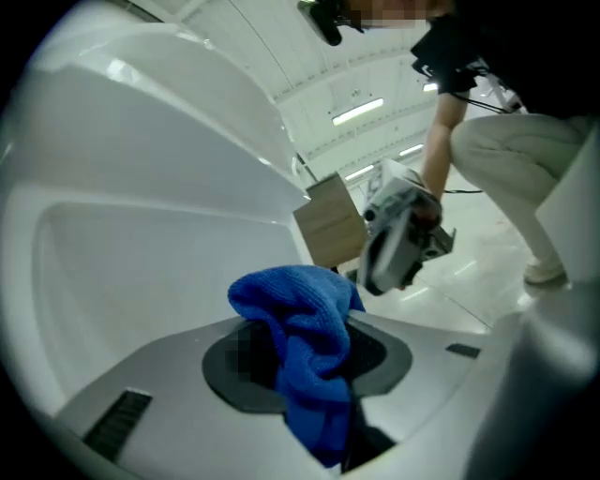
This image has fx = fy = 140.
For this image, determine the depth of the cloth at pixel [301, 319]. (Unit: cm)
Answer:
about 7.2 cm
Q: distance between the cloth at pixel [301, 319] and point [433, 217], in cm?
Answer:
about 19.4 cm
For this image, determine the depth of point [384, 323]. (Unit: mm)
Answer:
about 66 mm
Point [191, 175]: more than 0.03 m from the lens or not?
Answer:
yes
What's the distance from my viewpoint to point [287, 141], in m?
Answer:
about 0.135 m
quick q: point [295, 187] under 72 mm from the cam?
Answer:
no
